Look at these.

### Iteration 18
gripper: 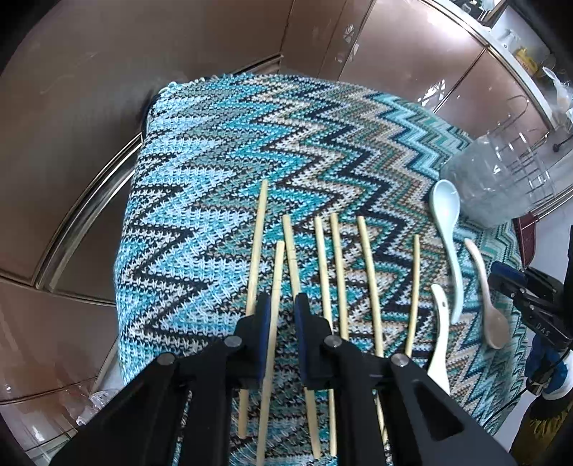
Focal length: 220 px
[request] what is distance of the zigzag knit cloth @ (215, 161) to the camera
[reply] Roughly 167 mm.

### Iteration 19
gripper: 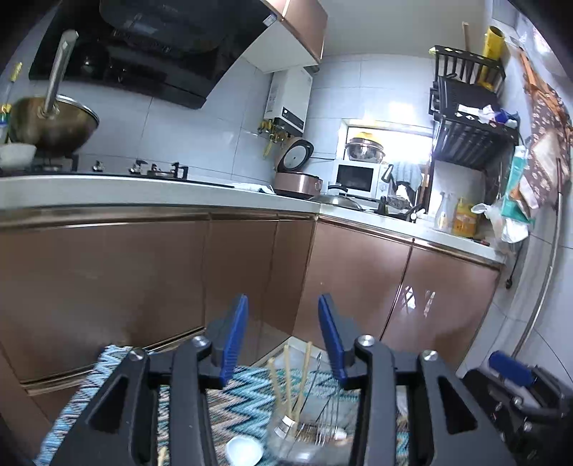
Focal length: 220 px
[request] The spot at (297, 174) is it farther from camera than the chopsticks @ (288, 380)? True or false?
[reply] true
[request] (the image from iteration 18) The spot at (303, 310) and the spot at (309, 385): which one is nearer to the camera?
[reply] Should be the spot at (309, 385).

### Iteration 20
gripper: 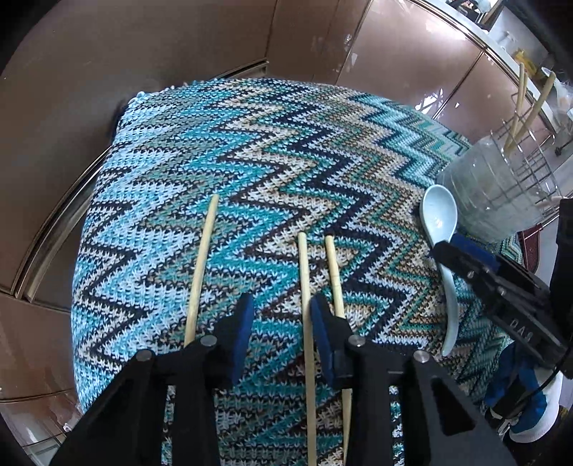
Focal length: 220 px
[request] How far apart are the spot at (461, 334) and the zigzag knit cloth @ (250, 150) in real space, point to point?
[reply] Looks like 249 mm.
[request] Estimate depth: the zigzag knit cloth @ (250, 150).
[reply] The camera is 164 mm from the zigzag knit cloth @ (250, 150).
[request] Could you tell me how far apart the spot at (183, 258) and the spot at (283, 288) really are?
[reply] Looks like 64 mm.
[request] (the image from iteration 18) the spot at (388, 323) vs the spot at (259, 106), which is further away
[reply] Looks like the spot at (259, 106).
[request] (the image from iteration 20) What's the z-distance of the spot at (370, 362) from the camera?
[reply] Somewhere near 66 mm.

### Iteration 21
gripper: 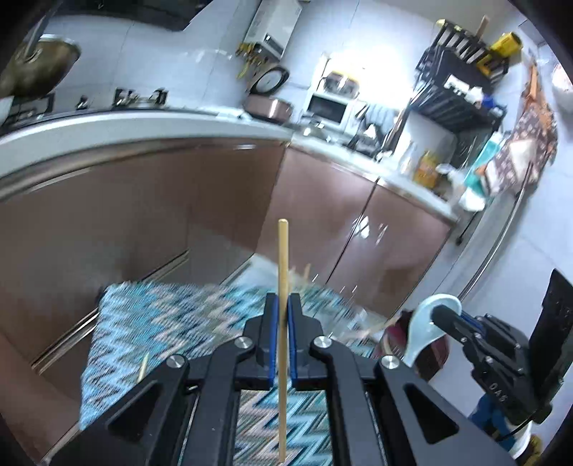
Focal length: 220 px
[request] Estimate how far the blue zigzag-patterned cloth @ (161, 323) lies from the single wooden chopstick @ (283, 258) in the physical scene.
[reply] Estimated: 355 mm.
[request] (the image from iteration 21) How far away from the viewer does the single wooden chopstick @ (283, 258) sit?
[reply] Maybe 127 mm.
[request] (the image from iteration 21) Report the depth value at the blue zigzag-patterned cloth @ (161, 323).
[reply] It's 352 mm away.
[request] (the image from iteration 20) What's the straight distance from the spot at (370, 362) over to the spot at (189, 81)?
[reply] 354 mm or so.
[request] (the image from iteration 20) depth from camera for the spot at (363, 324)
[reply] 130 mm or so.
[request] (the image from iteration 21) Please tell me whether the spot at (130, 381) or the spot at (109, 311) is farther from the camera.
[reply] The spot at (109, 311) is farther.
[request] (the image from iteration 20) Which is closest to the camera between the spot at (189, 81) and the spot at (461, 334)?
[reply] I'd say the spot at (461, 334).
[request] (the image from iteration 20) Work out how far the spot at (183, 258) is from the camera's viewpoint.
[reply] I'd estimate 125 mm.
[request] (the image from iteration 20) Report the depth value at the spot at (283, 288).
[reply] Roughly 131 mm from the viewpoint.
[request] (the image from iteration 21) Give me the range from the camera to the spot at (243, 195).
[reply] I'd estimate 826 mm.
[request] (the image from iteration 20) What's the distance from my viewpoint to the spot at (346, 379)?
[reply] Somewhere near 66 mm.
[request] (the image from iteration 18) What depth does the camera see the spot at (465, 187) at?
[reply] Roughly 184 mm.
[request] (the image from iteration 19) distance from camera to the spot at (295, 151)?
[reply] Looks like 1427 mm.
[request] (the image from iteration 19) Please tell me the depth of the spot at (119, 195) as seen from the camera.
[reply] About 294 mm from the camera.
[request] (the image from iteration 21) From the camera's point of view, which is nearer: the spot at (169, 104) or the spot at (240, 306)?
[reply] The spot at (240, 306) sits closer.
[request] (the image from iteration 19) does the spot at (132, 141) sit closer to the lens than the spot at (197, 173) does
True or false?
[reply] true
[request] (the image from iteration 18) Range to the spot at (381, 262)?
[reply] Looks like 165 mm.
